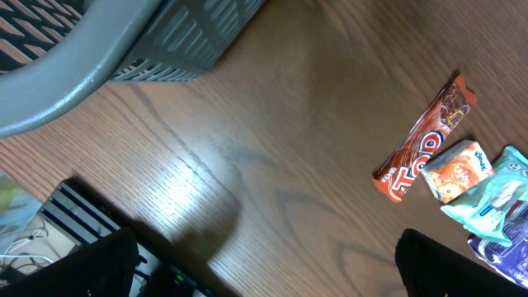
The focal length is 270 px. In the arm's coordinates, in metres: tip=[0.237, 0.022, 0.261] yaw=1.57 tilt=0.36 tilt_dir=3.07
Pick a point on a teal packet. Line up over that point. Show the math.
Teal packet: at (479, 209)
Where the gripper would land: (259, 154)
Offset right in the image ≈ 0.280 m
Offset up in the image ≈ -0.064 m
Image right, in the arm's axes = (cos(yaw), sin(yaw)) = (cos(1.57), sin(1.57)) = (0.001, 1.000)
Image up, in the arm's axes = (-sin(yaw), cos(yaw)) = (-1.000, 0.001)
Move = offset right × image right + offset up × image up = 0.280 × (0.001, 1.000) + (-0.064) × (-1.000, 0.001) = (0.064, 0.280) m
Target = tip + move = (0.237, 0.022) + (0.064, 0.280) = (0.301, 0.302) m
Distance to move = √(0.064² + 0.280²) = 0.287 m
Lined up before the move (within 0.02 m)? 0.287 ≥ 0.02, so no
